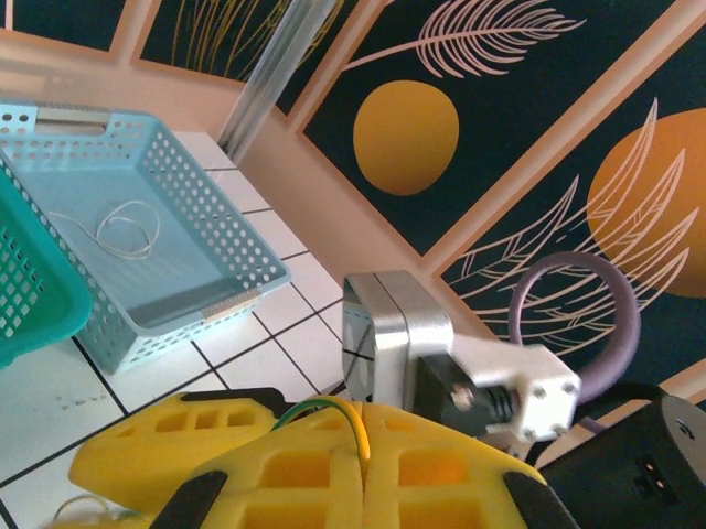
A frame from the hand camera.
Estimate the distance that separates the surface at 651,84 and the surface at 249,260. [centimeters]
Straight line: 53.0 centimeters.
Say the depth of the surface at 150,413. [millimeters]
153 millimeters.
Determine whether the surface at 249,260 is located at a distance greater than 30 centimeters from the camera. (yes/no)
Yes.
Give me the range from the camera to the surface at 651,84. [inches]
Approximately 20.4 inches.
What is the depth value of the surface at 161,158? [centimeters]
Depth: 57.0 centimeters.
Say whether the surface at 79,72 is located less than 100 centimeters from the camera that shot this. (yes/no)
Yes.
